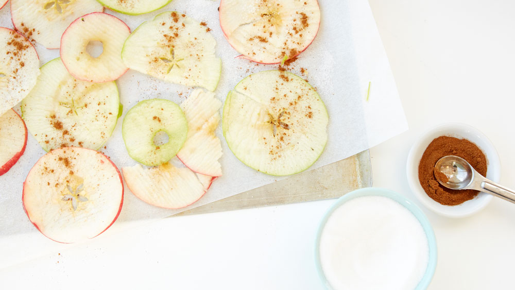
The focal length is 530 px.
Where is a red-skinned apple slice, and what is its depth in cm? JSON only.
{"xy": [73, 194], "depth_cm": 39.9}
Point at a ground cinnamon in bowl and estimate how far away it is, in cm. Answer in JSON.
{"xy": [445, 150], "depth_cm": 38.5}
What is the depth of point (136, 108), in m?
0.401
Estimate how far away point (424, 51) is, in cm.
41.1
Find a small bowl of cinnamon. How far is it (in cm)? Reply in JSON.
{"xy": [456, 147], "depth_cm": 38.4}
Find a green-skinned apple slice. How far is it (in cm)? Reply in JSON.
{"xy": [275, 123], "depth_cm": 39.8}
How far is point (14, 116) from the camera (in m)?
0.410
